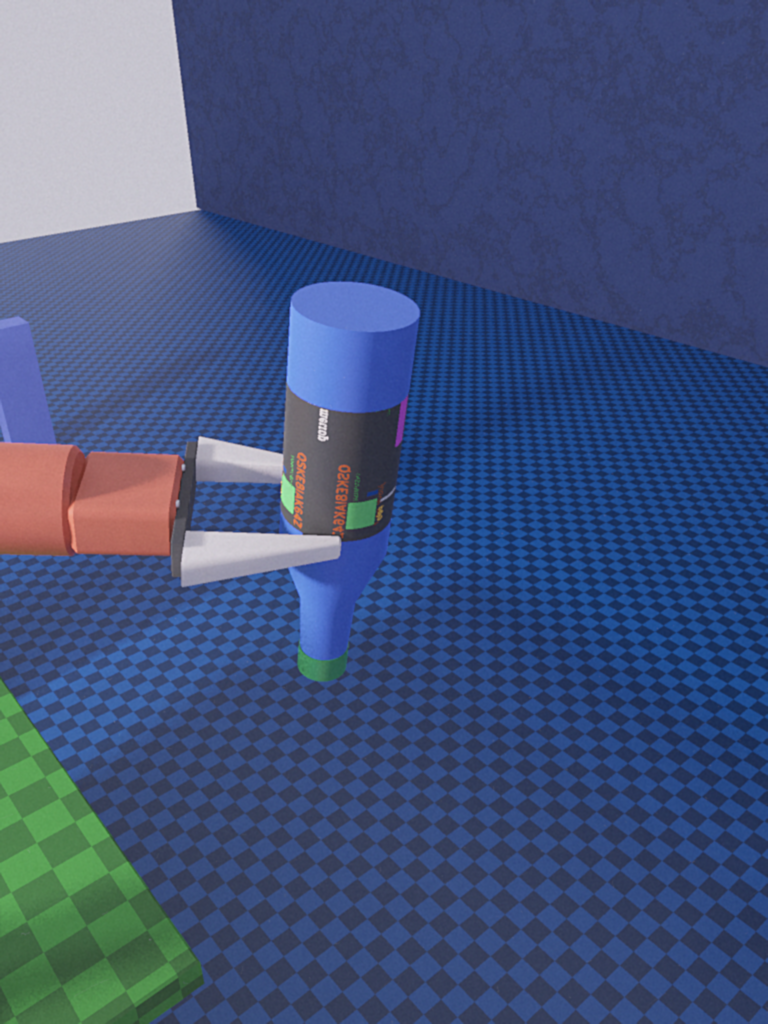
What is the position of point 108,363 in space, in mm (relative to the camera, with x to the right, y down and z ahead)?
(-1057, -570, 3374)

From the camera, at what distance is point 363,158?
4480 millimetres

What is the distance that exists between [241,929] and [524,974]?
415 millimetres

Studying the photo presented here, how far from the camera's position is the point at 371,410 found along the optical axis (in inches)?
16.12

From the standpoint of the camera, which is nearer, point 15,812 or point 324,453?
point 324,453

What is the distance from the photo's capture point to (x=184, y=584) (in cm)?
41.6

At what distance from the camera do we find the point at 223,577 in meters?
0.423

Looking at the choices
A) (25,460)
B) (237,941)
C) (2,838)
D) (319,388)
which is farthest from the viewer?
(237,941)

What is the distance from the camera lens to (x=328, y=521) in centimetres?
44.2

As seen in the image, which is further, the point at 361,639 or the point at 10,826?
the point at 361,639

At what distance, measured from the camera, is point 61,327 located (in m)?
3.762

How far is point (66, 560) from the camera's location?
218.1cm

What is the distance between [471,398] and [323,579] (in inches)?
102.52

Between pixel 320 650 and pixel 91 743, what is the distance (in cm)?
128.3

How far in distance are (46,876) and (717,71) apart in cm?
323.1

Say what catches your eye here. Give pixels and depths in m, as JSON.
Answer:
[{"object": "bottle", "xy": [343, 449], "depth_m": 0.418}]

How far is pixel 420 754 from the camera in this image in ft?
5.247

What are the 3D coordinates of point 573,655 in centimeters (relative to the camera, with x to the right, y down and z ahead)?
(39.4, 29.9, 183.1)
